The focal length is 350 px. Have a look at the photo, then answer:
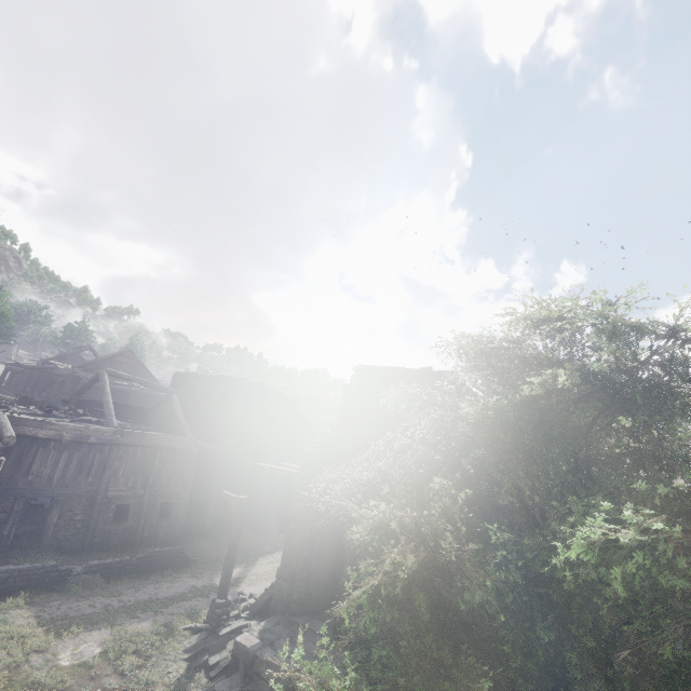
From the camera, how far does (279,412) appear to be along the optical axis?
28578 mm

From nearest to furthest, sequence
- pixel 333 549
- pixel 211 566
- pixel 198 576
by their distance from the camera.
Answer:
pixel 333 549
pixel 198 576
pixel 211 566

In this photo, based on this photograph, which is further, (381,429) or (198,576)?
(198,576)

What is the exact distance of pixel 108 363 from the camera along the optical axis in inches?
1361

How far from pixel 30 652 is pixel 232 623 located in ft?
18.9

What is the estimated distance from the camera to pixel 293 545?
13586 mm

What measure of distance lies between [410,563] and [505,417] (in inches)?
115

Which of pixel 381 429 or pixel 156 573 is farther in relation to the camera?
pixel 156 573

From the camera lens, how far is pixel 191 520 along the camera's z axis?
24.3 meters

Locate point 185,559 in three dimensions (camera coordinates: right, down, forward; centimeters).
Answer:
(-837, 1119, 1805)

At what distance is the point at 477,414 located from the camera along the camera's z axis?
233 inches

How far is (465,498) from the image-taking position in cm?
696

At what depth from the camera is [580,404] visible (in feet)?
15.1

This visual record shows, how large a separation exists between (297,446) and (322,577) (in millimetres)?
20235

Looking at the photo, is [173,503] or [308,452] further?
[173,503]

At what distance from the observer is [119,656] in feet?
34.6

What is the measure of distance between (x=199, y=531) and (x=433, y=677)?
77.7 ft

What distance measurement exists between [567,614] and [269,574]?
1839 cm

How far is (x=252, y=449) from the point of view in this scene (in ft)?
85.5

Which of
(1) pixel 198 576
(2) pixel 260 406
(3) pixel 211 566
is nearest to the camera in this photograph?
(1) pixel 198 576

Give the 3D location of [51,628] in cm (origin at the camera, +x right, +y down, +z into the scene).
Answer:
(-928, 894, 1090)

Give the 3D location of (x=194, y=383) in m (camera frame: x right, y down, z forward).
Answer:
(-12.41, 3.16, 28.47)

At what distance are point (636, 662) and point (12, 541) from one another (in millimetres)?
22916
